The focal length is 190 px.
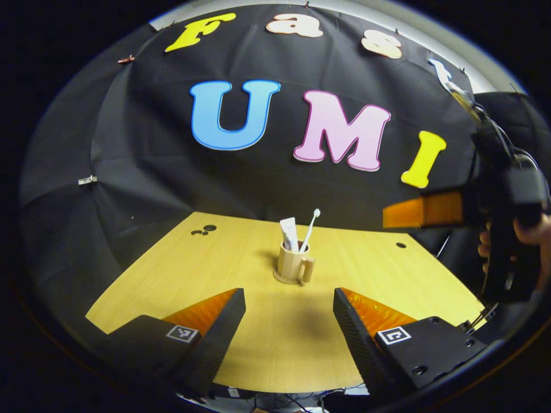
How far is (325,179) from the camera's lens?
69.8 centimetres

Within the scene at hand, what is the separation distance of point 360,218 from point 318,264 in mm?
382

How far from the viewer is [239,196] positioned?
2.462 feet

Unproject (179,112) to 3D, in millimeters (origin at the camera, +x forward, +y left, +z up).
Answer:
(555, 381, 414)

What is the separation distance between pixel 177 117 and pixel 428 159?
1074 millimetres

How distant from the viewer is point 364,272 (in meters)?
0.474

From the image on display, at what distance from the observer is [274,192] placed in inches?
28.98

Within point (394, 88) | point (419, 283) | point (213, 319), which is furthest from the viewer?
point (394, 88)

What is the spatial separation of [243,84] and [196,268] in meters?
0.706

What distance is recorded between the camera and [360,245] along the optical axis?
64.3cm

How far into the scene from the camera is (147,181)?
65.3 cm

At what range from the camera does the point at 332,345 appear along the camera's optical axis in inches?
9.93

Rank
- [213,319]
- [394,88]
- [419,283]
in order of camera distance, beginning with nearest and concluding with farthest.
1. [213,319]
2. [419,283]
3. [394,88]

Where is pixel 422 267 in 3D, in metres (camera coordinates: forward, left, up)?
(0.494, -0.552, -0.261)

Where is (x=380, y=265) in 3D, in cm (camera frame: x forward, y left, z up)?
(51.0, -34.7, -22.4)

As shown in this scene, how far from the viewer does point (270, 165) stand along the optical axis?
680 mm

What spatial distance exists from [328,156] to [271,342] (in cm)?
68.1

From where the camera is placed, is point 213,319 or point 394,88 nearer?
point 213,319

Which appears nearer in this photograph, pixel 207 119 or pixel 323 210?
pixel 207 119

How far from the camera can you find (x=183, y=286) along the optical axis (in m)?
0.374

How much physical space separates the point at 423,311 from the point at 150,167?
1.109 m

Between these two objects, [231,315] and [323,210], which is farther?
[323,210]

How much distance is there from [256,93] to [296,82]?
0.154 m
